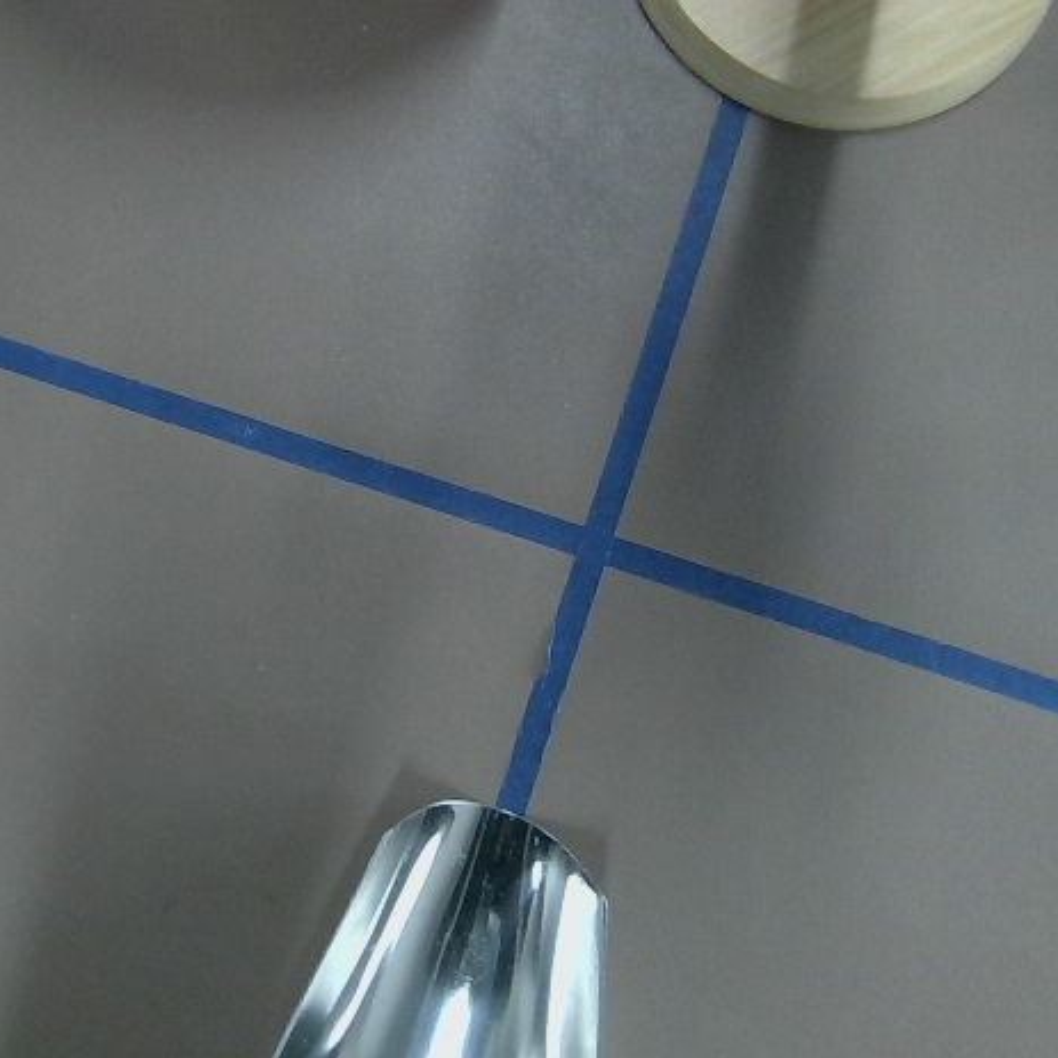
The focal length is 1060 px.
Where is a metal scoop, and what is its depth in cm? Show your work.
Pixel: (458, 981)
Edge pixels: (327, 949), (604, 949)
Span in the image = 604 - 327 = 277 px
Actual span: about 8.4 cm
Distance = focal length * actual span / span in the image = 1060 * 8.4 / 277 = 32.1 cm
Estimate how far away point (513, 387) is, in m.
0.346
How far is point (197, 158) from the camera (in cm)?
35.3
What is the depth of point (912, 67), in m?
0.346
